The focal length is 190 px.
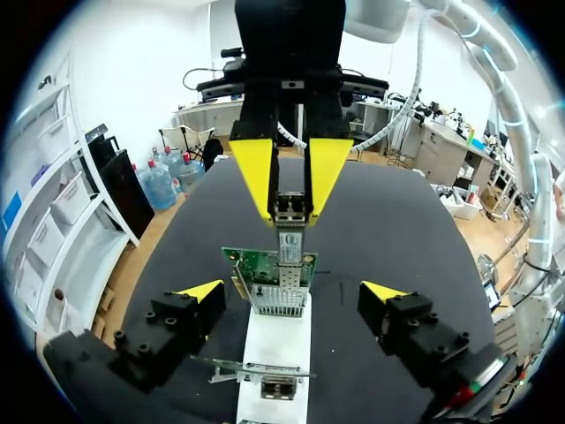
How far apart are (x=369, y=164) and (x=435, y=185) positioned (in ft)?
5.175

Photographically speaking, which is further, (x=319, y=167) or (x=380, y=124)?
(x=380, y=124)

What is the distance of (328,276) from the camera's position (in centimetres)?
26.6

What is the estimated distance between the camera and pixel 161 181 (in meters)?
1.326

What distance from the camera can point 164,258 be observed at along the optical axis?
278mm

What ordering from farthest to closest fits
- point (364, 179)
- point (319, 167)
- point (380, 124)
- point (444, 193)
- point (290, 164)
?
1. point (380, 124)
2. point (444, 193)
3. point (290, 164)
4. point (364, 179)
5. point (319, 167)

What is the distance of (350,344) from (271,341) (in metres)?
0.101

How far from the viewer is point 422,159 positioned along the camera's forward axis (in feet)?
5.073

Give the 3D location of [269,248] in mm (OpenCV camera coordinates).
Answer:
(-36, 55, 307)

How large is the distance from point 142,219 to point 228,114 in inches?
82.45

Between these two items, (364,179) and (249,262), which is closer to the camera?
(249,262)

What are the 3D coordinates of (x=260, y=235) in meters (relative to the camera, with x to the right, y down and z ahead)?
(-0.054, 0.035, 0.327)

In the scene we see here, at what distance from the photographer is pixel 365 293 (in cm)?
9.4

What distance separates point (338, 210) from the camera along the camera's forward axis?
0.373 metres

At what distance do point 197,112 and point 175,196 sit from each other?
1.711 meters

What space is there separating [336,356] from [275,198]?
8.44 inches

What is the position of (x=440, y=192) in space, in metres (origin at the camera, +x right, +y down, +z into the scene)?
(1.522, -0.242, 1.423)

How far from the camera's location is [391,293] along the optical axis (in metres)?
0.080

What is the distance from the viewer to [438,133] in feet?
3.979

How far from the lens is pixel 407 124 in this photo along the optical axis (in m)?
1.726

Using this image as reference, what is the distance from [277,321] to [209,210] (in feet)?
0.894

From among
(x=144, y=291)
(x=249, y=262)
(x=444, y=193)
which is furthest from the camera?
(x=444, y=193)

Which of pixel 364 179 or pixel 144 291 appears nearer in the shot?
pixel 144 291
